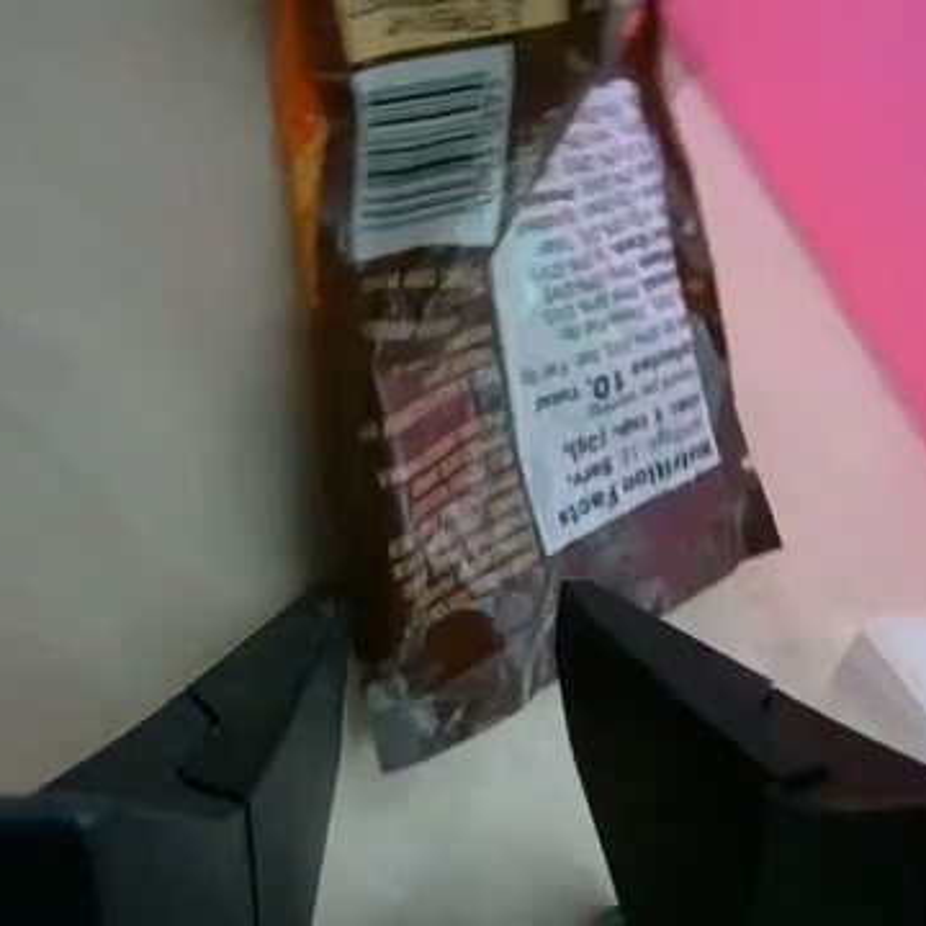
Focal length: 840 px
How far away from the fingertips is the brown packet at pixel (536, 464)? About 0.9 in
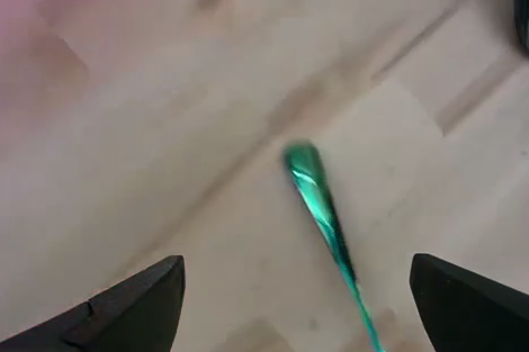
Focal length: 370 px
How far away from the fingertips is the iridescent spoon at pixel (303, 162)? About 2.9 in
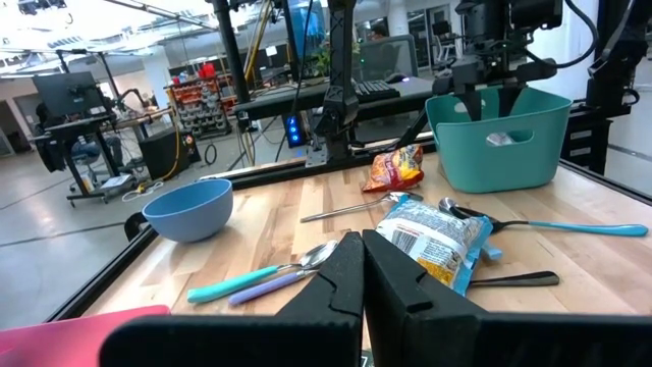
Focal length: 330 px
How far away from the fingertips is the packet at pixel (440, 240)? About 9.4 in
